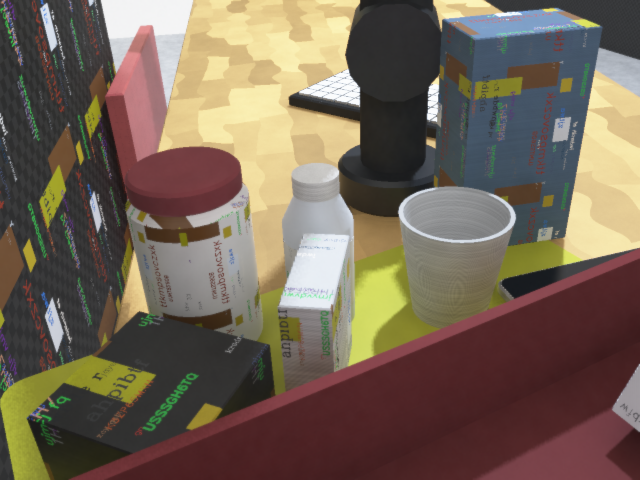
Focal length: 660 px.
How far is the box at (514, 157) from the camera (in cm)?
50.5
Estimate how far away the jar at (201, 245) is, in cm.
39.4
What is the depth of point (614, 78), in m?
3.35
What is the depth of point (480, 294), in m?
0.43
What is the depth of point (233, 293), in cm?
40.2
